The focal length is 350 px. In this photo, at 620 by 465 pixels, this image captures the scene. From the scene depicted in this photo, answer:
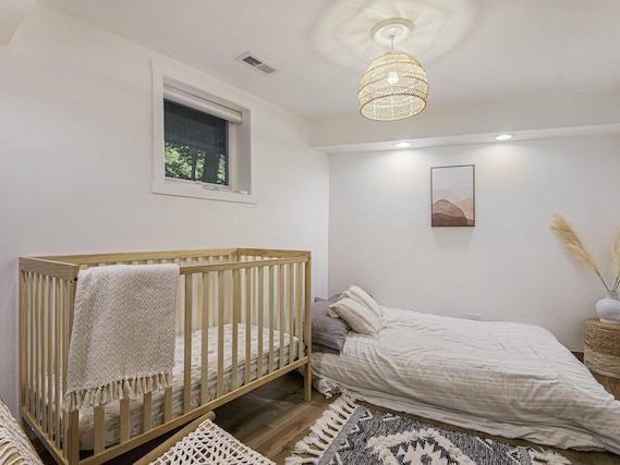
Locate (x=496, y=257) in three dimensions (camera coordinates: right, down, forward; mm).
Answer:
(1828, 246, 3326)

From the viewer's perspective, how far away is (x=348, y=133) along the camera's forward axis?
3.56m

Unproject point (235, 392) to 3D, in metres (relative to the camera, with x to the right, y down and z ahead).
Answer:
(-0.40, 0.87, 1.90)

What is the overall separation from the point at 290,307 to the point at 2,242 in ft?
5.06

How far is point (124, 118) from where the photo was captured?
7.05 feet

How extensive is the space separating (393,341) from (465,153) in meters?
2.08

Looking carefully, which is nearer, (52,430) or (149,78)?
(52,430)

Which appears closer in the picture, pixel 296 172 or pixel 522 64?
pixel 522 64

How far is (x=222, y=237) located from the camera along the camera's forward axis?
2.76 metres

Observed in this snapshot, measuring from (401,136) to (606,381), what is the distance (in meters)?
2.60

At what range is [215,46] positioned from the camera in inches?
87.8

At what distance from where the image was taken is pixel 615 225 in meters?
2.92

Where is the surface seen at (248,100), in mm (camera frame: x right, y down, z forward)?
(-517, -1125, 2973)

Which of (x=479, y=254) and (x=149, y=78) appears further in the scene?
(x=479, y=254)

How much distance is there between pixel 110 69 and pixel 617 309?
3997 mm

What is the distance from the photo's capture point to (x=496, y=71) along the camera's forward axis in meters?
2.46

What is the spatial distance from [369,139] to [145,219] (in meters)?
2.24

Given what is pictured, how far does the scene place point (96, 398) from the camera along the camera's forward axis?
4.30 ft

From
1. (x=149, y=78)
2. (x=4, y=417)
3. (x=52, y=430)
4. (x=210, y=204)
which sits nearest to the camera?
(x=4, y=417)

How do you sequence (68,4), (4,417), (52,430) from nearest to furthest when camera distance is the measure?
(4,417), (52,430), (68,4)

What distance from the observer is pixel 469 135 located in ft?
10.2

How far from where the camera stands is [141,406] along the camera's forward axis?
60.7 inches

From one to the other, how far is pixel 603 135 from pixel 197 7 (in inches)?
133
